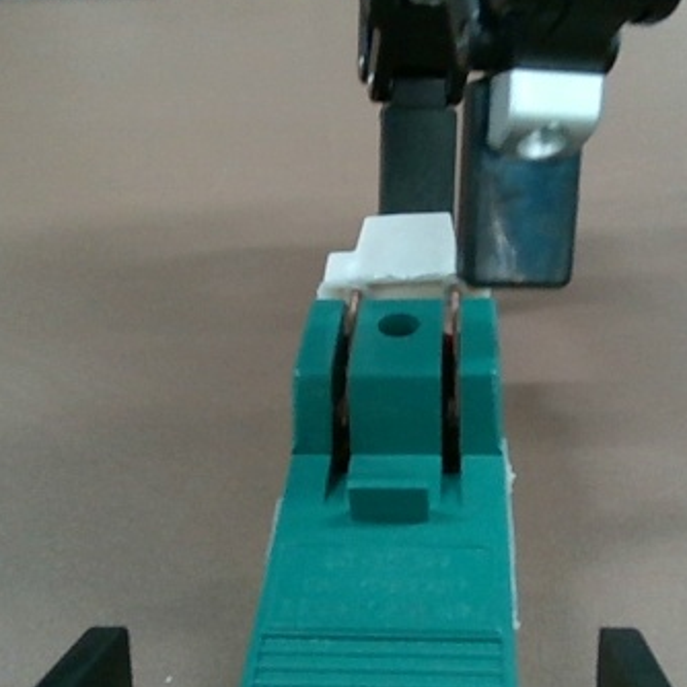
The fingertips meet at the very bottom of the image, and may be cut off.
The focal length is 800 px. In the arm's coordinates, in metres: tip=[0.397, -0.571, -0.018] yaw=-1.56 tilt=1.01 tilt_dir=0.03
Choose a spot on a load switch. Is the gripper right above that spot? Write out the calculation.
Load switch: pixel (389, 574)
Spot straight below the gripper: (363, 676)
Offset right in the picture: about 0.008 m
Offset up in the picture: about -0.007 m (measured in the arm's xy plane; from this camera angle, the point appears above the landing spot)
Picture right, in the arm's axes = (cos(yaw), sin(yaw)) = (cos(-1.56), sin(-1.56)) = (0.011, -1.000)
Picture up, in the arm's axes = (-sin(yaw), cos(yaw)) = (1.000, 0.011)
Move = offset right * picture right + offset up * picture up = 0.008 * (0.011, -1.000) + (-0.007) * (1.000, 0.011) = (-0.007, -0.008) m
New position = tip + move = (0.397, -0.571) + (-0.007, -0.008) = (0.390, -0.579) m
Distance to move = sqrt((-0.007)^2 + (-0.008)^2) = 0.011 m
Lined up (within 0.02 m)? 0.011 < 0.02, so yes
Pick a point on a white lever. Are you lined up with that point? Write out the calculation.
White lever: pixel (404, 247)
Spot straight below the gripper: (363, 676)
Offset right in the picture: about 0.011 m
Offset up in the picture: about 0.075 m
Picture right, in the arm's axes = (cos(yaw), sin(yaw)) = (cos(-1.56), sin(-1.56)) = (0.011, -1.000)
Picture up, in the arm's axes = (-sin(yaw), cos(yaw)) = (1.000, 0.011)
Move = offset right * picture right + offset up * picture up = 0.011 * (0.011, -1.000) + 0.075 * (1.000, 0.011) = (0.075, -0.010) m
New position = tip + move = (0.397, -0.571) + (0.075, -0.010) = (0.472, -0.581) m
Distance to move = sqrt(0.075^2 + (-0.010)^2) = 0.076 m
Lined up (within 0.02 m)? 0.076 >= 0.02, so no
